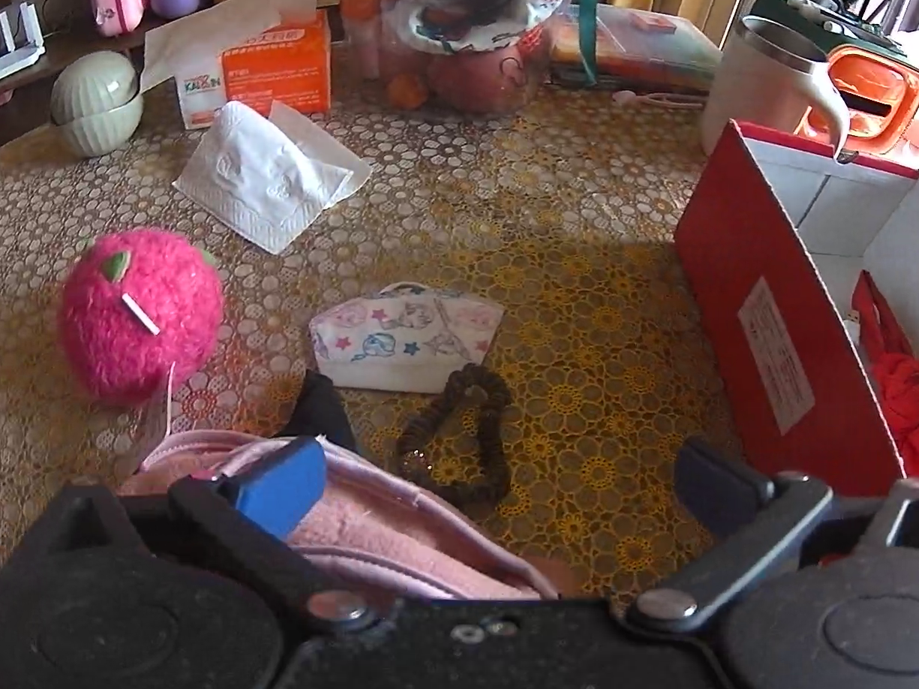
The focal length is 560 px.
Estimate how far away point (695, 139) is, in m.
0.499
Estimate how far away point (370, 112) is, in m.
0.447
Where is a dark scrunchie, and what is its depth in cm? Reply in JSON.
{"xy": [456, 425], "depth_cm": 28.3}
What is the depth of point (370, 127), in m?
0.434
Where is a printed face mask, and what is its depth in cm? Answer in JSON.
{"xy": [403, 342], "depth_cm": 30.5}
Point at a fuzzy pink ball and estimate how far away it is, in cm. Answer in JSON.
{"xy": [141, 320], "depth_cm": 21.6}
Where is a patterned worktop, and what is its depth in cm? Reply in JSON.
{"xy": [554, 177], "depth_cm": 42.5}
